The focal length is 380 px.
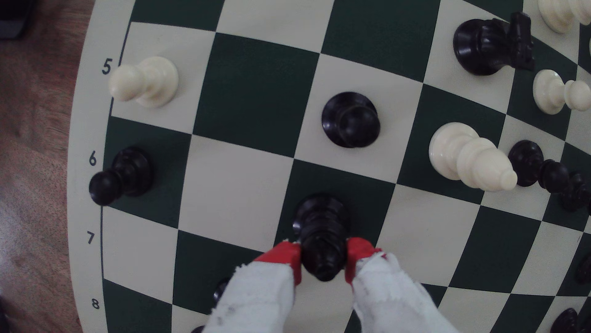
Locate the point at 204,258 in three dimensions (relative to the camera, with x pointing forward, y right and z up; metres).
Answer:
(0.140, -0.041, -0.033)

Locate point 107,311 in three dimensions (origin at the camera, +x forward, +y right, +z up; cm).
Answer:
(14.8, -9.9, -6.7)

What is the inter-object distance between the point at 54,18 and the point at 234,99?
102 millimetres

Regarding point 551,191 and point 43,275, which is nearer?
point 551,191

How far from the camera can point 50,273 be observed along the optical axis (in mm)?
146

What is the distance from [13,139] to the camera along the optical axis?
0.128m

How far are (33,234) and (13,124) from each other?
2.27 inches

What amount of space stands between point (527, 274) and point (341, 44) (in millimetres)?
130

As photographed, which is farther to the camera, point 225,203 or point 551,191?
point 225,203

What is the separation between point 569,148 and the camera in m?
0.130

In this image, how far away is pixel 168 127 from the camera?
12.8 cm

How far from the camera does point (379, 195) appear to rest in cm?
13.4

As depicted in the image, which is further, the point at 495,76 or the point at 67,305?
the point at 67,305

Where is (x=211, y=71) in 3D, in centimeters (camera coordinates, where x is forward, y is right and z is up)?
(12.4, -3.4, 3.6)

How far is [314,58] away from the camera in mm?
123

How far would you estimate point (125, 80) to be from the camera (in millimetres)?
96

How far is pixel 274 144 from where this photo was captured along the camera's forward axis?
0.425ft

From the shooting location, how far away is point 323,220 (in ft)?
0.383

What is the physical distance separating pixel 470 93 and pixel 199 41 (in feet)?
0.323

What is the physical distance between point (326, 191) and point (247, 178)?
0.092 ft

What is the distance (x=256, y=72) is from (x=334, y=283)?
8.4 cm
